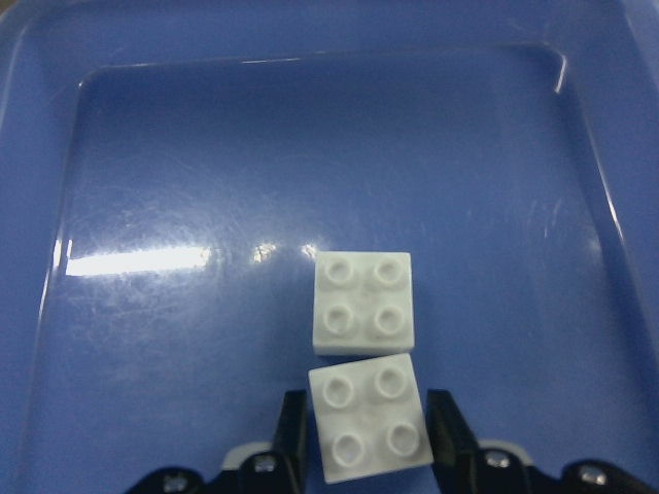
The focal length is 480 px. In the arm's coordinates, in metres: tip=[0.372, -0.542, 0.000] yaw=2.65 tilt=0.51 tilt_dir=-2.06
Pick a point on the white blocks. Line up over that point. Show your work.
White blocks: at (365, 321)
Spot straight below the gripper: (367, 422)
Offset right in the picture ~ -0.001 m
Offset up in the picture ~ 0.028 m
Picture right, in the arm's axes = (cos(yaw), sin(yaw)) = (cos(2.65), sin(2.65)) = (-0.882, 0.472)
Picture up, in the arm's axes = (-sin(yaw), cos(yaw)) = (-0.472, -0.882)
Move = offset right * picture right + offset up * picture up = -0.001 * (-0.882, 0.472) + 0.028 * (-0.472, -0.882) = (-0.012, -0.025) m
New position = tip + move = (0.372, -0.542) + (-0.012, -0.025) = (0.360, -0.567) m
Distance to move = sqrt((-0.012)**2 + (-0.025)**2) = 0.028 m
Lined up before the move (within 0.02 m)? 0.028 >= 0.02, so no
